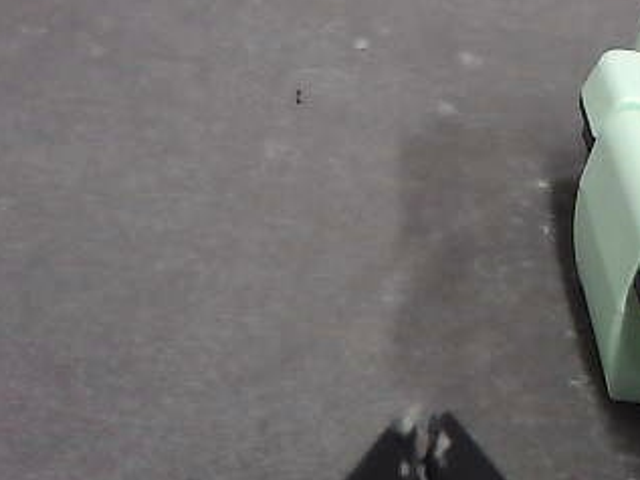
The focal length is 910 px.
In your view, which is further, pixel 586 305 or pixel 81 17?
pixel 81 17

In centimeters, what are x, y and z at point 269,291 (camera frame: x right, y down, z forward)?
(-1.8, 1.8, 33.2)

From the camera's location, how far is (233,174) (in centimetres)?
39.5

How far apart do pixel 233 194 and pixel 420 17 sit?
0.822ft

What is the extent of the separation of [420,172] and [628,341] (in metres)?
0.16

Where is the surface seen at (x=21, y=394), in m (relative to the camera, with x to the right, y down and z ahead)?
(-0.087, 0.045, 0.282)

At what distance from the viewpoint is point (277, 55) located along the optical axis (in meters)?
0.50

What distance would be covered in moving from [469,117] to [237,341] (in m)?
0.21

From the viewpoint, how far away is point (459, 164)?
424mm

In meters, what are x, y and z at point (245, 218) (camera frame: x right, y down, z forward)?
(-0.029, -0.008, 0.368)

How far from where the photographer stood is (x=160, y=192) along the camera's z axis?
0.38 meters

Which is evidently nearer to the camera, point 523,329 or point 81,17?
point 523,329

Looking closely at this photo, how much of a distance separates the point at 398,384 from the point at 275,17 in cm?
31.0

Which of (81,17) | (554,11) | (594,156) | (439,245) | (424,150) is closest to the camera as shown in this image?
(594,156)

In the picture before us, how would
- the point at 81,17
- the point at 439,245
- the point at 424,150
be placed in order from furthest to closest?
the point at 81,17 > the point at 424,150 > the point at 439,245

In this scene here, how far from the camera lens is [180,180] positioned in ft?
1.27

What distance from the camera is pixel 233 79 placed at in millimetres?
470

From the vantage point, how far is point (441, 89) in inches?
19.30

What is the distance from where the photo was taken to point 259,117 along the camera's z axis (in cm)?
44.0

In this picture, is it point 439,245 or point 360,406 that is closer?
point 360,406

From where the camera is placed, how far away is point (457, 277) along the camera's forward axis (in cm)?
35.1

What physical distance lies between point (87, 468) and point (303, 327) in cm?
8.7

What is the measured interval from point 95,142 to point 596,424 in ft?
0.79
